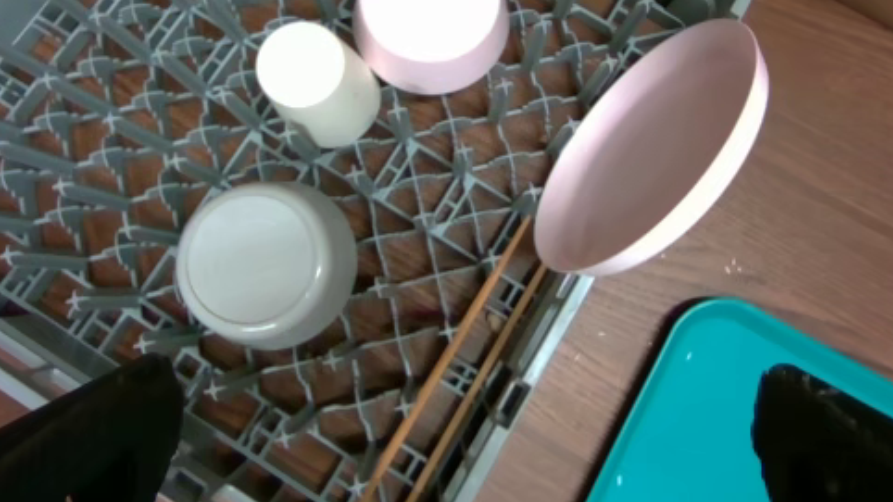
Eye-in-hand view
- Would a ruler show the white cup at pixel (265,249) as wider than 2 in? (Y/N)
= Y
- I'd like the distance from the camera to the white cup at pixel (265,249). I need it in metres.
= 0.377
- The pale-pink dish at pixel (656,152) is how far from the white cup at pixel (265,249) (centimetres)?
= 25.5
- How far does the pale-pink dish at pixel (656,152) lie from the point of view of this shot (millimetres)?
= 388
